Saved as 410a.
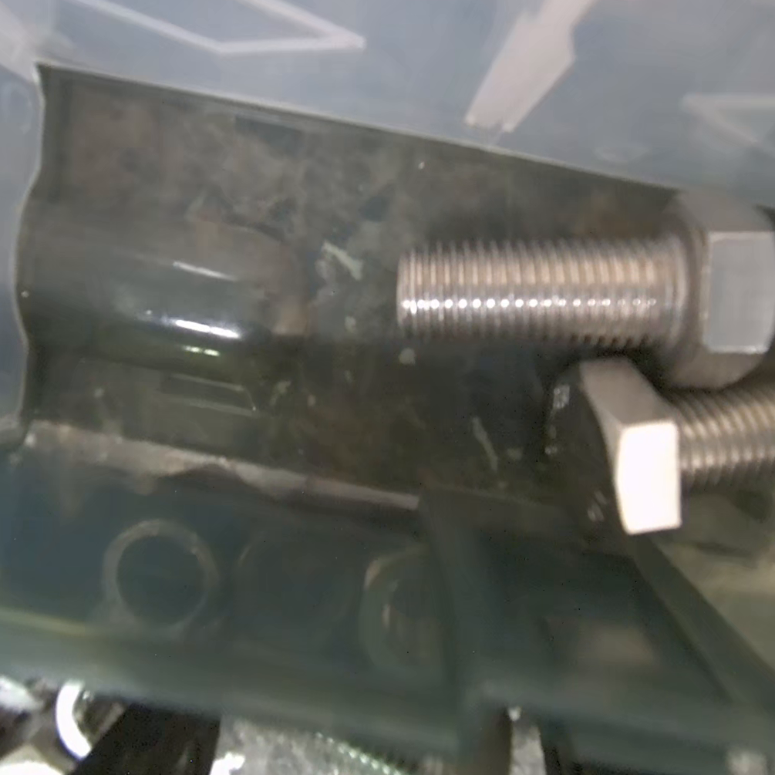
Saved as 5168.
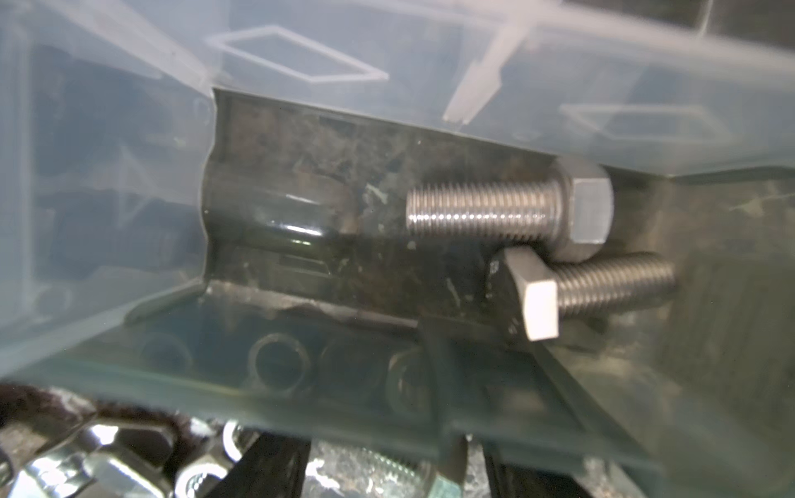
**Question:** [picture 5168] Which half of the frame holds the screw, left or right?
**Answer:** right

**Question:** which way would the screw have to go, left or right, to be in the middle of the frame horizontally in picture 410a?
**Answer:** left

